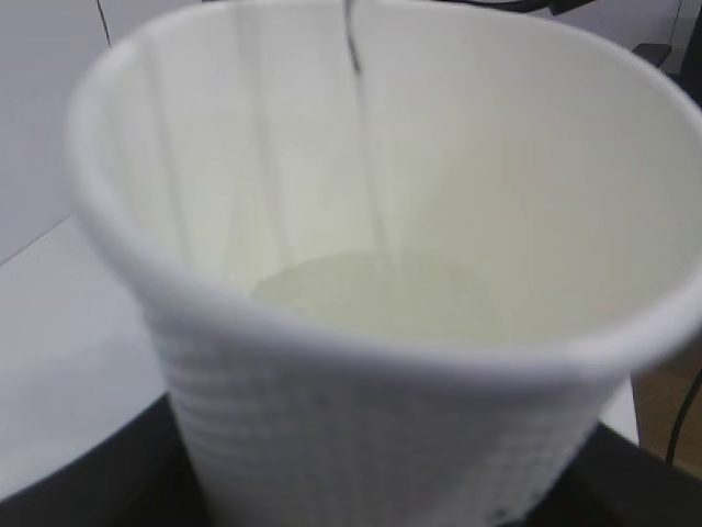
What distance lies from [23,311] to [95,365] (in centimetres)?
12.1

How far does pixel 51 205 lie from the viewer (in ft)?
2.00

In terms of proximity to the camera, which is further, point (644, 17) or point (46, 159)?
point (644, 17)

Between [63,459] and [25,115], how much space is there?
1.173 feet

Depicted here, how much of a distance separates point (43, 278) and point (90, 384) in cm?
17.9

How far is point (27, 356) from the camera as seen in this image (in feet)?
1.49

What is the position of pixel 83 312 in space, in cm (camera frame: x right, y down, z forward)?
(-24.6, 6.1, 50.0)

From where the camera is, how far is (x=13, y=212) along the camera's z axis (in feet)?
1.86

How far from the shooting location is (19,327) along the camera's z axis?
486mm

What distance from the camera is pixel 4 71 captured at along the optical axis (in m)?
0.52

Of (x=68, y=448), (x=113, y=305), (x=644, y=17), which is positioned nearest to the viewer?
(x=68, y=448)

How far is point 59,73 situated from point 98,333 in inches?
11.52

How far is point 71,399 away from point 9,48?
1.122ft

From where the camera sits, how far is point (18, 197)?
1.863 feet

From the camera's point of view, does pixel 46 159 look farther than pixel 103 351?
Yes

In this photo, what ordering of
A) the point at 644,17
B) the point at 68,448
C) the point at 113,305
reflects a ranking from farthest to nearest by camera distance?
the point at 644,17
the point at 113,305
the point at 68,448

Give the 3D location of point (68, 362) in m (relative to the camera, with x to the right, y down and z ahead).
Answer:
(-0.232, 0.096, 0.446)

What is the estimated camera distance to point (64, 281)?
0.54 metres

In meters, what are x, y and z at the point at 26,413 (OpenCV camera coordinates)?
(-0.241, 0.124, 0.404)

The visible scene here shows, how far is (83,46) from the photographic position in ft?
1.97

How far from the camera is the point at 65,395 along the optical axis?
1.368 feet

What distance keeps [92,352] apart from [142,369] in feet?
0.17
